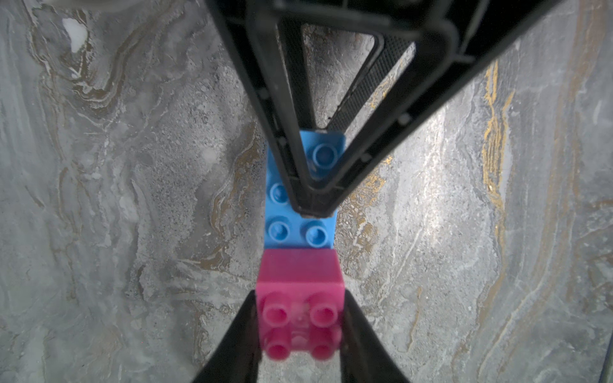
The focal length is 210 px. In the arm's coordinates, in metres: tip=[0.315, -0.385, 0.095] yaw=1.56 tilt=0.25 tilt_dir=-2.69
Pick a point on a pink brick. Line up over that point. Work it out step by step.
Pink brick: pixel (300, 317)
Going straight down, the gripper lands at: (302, 302)
Offset right in the image ≈ 0.001 m
Offset up in the image ≈ 0.007 m (measured in the arm's xy plane; from this camera angle, the point appears below the landing spot)
Image right, in the arm's axes = (cos(yaw), sin(yaw)) = (cos(1.56), sin(1.56)) = (0.011, 1.000)
Image up, in the arm's axes = (-sin(yaw), cos(yaw)) = (-1.000, 0.011)
Move = offset right * image right + offset up * image up = 0.001 * (0.011, 1.000) + 0.007 * (-1.000, 0.011) = (-0.007, 0.001) m
Goal = tip + move = (0.315, -0.385) + (-0.007, 0.001) = (0.308, -0.384) m
Length of the move = sqrt((-0.007)^2 + 0.001^2) = 0.007 m
Lined up before moving (within 0.02 m)? 0.007 < 0.02, so yes
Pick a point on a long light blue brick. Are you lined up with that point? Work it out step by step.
Long light blue brick: pixel (300, 228)
Going straight down, the gripper lands at: (302, 302)
Offset right in the image ≈ -0.001 m
Offset up in the image ≈ 0.031 m
Image right, in the arm's axes = (cos(yaw), sin(yaw)) = (cos(1.56), sin(1.56)) = (0.011, 1.000)
Image up, in the arm's axes = (-sin(yaw), cos(yaw)) = (-1.000, 0.011)
Move = offset right * image right + offset up * image up = -0.001 * (0.011, 1.000) + 0.031 * (-1.000, 0.011) = (-0.031, -0.001) m
Goal = tip + move = (0.315, -0.385) + (-0.031, -0.001) = (0.284, -0.386) m
Length of the move = sqrt((-0.031)^2 + (-0.001)^2) = 0.031 m
Lined up (within 0.02 m)? 0.031 >= 0.02, so no
